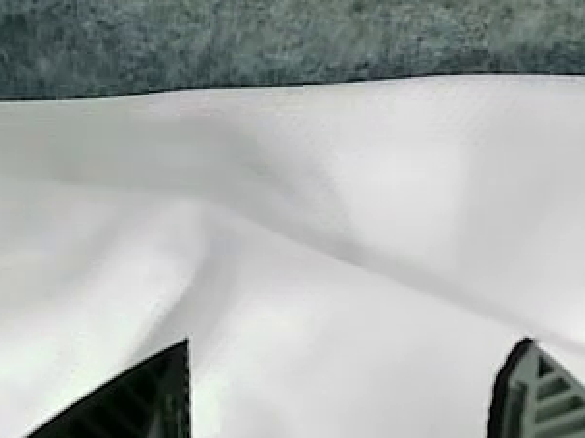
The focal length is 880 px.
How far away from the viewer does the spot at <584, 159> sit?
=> About 0.169 metres from the camera.
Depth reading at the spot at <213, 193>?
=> Close to 0.167 metres.
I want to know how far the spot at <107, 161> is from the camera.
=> The spot at <107, 161> sits about 0.166 metres away.
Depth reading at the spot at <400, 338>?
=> Close to 0.170 metres.
